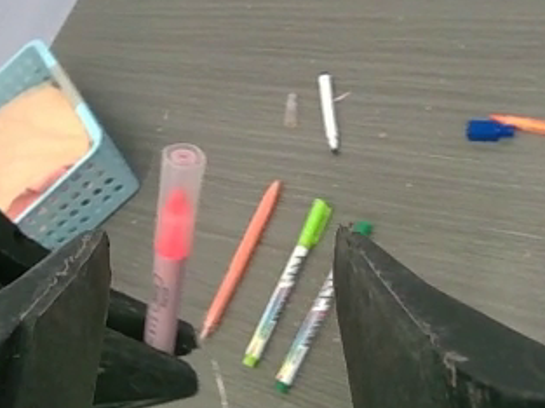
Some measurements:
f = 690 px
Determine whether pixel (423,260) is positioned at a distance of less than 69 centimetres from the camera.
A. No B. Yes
B
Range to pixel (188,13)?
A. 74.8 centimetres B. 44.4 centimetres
A
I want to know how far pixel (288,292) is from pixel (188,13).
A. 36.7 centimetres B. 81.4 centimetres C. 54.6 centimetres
A
